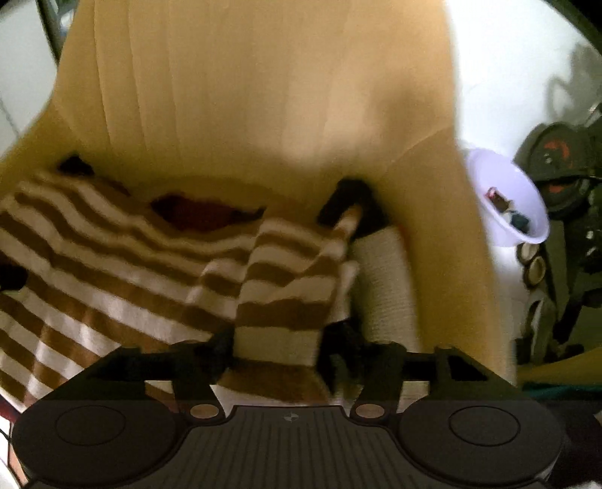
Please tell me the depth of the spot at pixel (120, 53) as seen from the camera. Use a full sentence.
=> The spot at pixel (120, 53) is at a depth of 0.183 m.
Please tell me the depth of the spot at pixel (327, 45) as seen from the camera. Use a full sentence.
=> The spot at pixel (327, 45) is at a depth of 0.179 m.
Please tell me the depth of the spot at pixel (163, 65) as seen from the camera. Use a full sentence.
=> The spot at pixel (163, 65) is at a depth of 0.198 m.
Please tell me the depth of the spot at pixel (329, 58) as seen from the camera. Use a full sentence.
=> The spot at pixel (329, 58) is at a depth of 0.185 m.
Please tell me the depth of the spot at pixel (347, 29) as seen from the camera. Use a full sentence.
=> The spot at pixel (347, 29) is at a depth of 0.168 m.
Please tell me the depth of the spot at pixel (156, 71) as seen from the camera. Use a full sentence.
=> The spot at pixel (156, 71) is at a depth of 0.201 m.
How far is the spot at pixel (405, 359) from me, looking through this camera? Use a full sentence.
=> The distance from the camera to the spot at pixel (405, 359) is 0.082 m.
